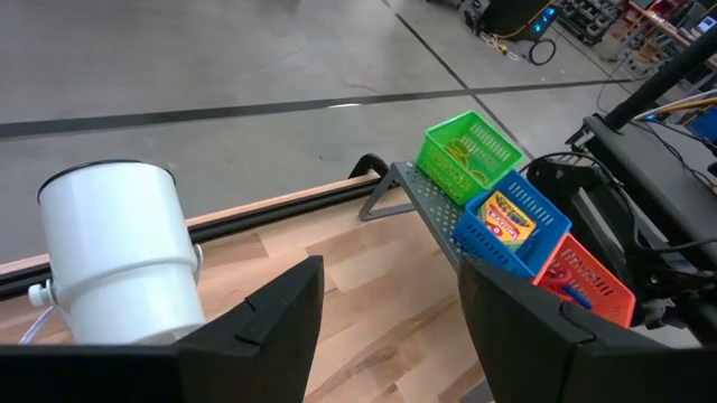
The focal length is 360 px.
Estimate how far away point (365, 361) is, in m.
0.469
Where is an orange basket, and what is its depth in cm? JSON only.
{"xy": [594, 286], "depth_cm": 51.4}
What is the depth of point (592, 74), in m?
5.075
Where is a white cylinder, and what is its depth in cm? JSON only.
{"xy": [123, 258], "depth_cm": 27.4}
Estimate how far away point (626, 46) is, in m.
5.499
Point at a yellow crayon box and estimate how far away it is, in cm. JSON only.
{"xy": [511, 225], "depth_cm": 47.7}
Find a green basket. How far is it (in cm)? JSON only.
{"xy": [482, 157], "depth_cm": 58.0}
